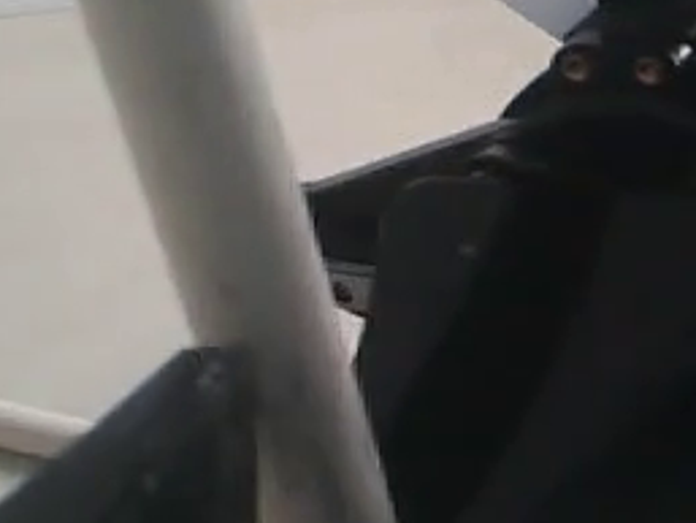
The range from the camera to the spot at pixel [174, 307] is 57.1cm.
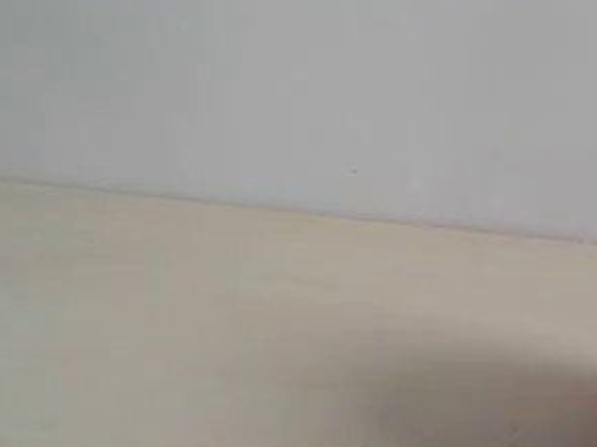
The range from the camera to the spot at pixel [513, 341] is 57.3cm.
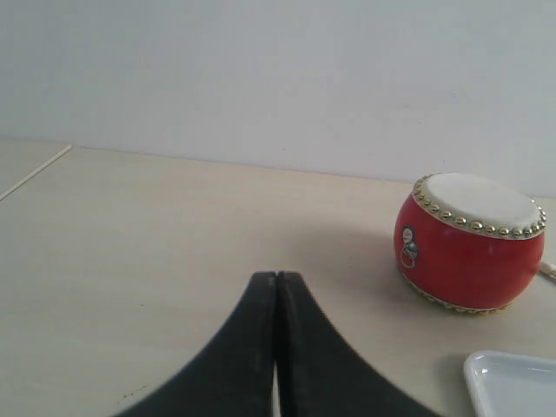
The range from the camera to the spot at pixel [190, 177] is 66.1cm.
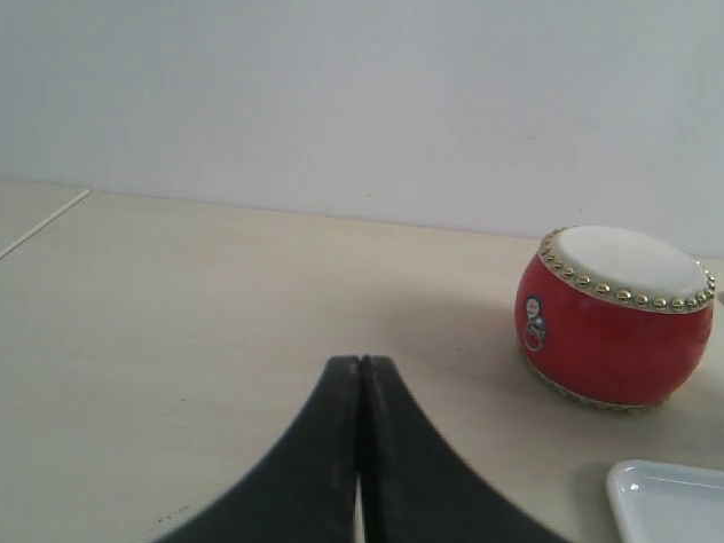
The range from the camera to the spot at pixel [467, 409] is 42.7cm.
